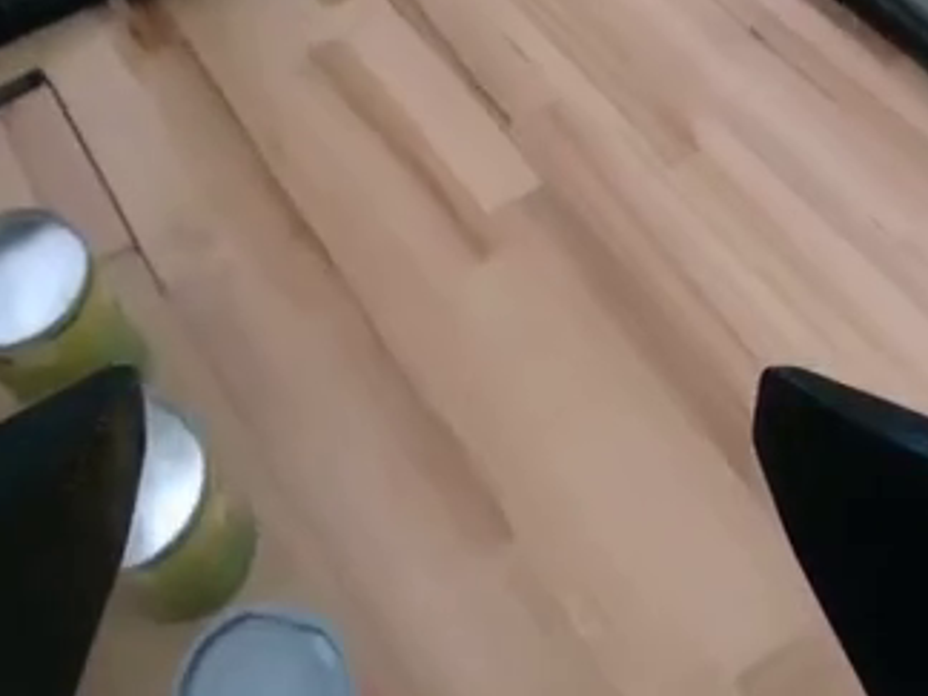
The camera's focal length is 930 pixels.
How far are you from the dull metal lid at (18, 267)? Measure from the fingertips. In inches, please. 13.0 inches
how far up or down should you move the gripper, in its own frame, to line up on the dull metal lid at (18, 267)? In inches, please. 3.7 inches down
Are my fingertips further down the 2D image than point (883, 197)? yes
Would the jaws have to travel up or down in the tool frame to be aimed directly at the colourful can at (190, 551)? down
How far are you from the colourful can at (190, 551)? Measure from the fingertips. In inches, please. 10.3 inches
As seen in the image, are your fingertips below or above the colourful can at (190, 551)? above
